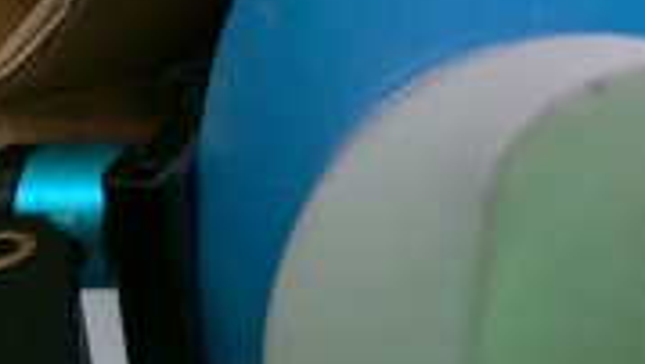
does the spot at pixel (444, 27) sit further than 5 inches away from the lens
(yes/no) No.
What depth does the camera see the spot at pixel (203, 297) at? 3.5 inches.
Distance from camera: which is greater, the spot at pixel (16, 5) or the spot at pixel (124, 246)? The spot at pixel (16, 5).
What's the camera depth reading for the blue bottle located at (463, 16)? 2.9 inches.
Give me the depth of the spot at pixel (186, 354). 3.6 inches.
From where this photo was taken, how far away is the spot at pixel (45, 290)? 2.8 inches.
